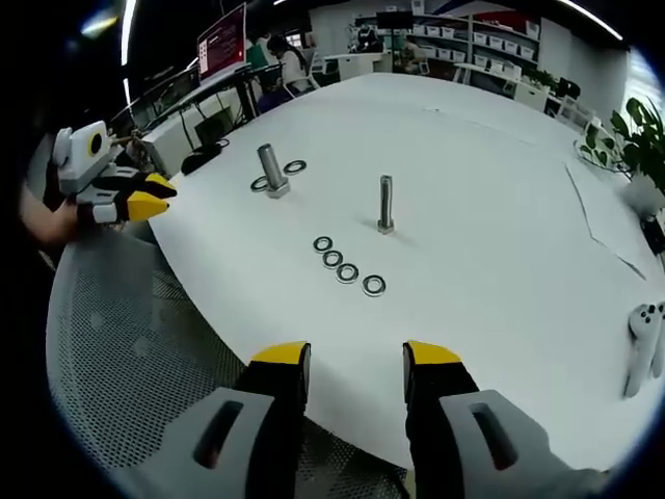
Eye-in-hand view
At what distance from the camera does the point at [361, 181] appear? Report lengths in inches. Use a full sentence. The point at [361, 181] lies at roughly 10.6 inches from the camera.
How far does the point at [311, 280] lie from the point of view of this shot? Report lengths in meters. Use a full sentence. The range from the camera to the point at [311, 280] is 0.193 meters.
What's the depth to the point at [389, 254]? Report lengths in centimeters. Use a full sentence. The point at [389, 254] lies at roughly 19.9 centimeters from the camera.
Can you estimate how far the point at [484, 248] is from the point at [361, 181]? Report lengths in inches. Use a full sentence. From the point at [361, 181] to the point at [484, 248] it is 6.6 inches.
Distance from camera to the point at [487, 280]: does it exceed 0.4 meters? no
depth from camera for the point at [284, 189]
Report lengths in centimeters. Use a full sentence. From where the picture was taken, the point at [284, 189] is about 26.9 centimeters away.
